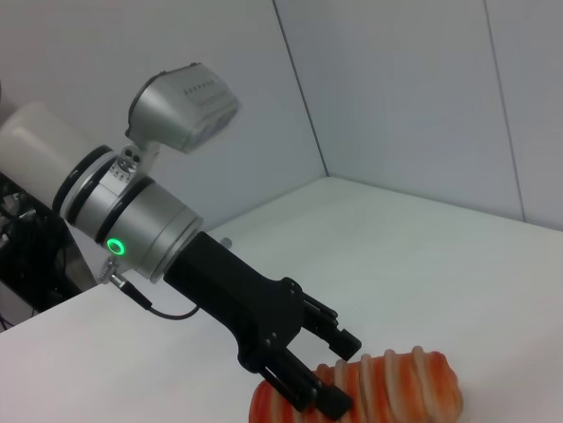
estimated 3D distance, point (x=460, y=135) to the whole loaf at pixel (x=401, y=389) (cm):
34.5
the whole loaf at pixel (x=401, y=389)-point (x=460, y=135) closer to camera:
whole loaf at pixel (x=401, y=389)
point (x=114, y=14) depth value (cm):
77.6
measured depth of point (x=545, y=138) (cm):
52.7
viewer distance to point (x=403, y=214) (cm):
71.8
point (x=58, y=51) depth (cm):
76.0
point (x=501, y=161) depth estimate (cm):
58.9
